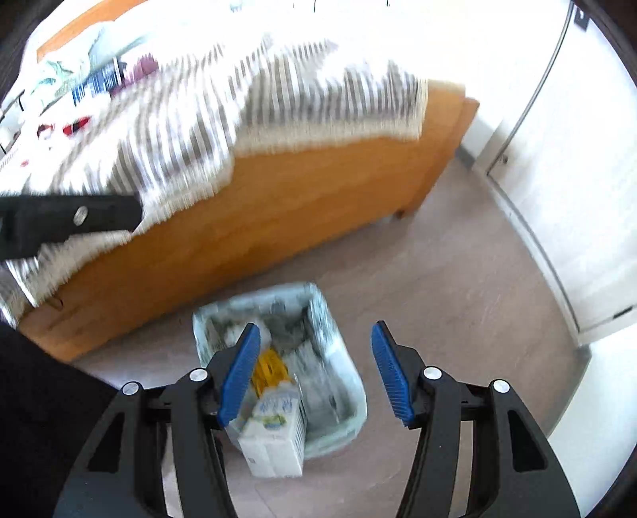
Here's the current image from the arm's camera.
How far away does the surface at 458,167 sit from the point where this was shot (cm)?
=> About 86.8 centimeters
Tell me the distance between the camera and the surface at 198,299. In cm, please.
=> About 57.1 centimeters
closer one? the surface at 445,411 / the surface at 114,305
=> The surface at 445,411
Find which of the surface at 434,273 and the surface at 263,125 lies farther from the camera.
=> The surface at 434,273
